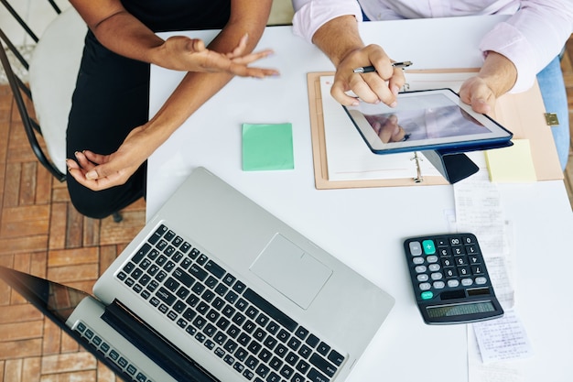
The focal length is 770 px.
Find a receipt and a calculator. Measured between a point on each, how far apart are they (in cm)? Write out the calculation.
Receipt: at (502, 339), depth ≈ 112.5 cm
Calculator: at (450, 279), depth ≈ 113.8 cm
Difference in the image plane ≈ 11.3 cm
Depth difference = 113.8 - 112.5 = 1.3 cm
Distance = √(difference in the image plane² + depth difference²) = √(11.3² + 1.3²) = 11.4 cm
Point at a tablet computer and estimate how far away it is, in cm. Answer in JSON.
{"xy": [426, 124], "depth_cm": 114.8}
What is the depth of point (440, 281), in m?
1.138
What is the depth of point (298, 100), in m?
1.266
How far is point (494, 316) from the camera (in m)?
1.117
